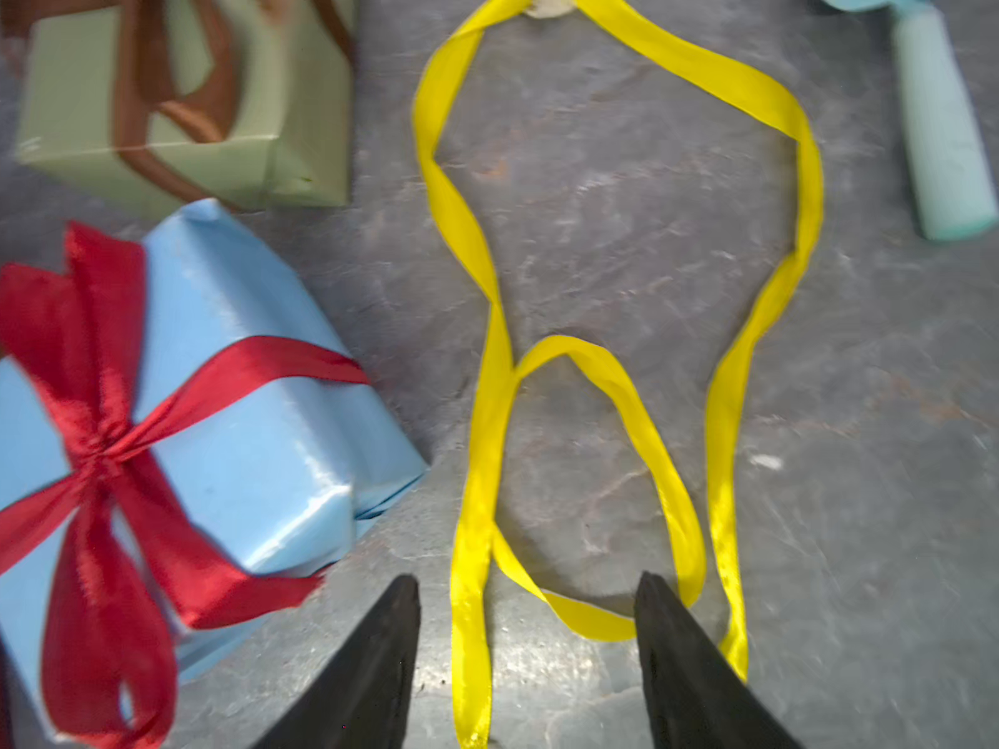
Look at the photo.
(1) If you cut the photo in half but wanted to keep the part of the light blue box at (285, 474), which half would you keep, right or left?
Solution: left
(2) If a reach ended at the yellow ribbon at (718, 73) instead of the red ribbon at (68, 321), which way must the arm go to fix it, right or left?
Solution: left
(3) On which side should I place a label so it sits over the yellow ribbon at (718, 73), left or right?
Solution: right
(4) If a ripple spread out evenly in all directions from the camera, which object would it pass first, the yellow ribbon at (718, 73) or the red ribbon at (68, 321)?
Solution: the red ribbon
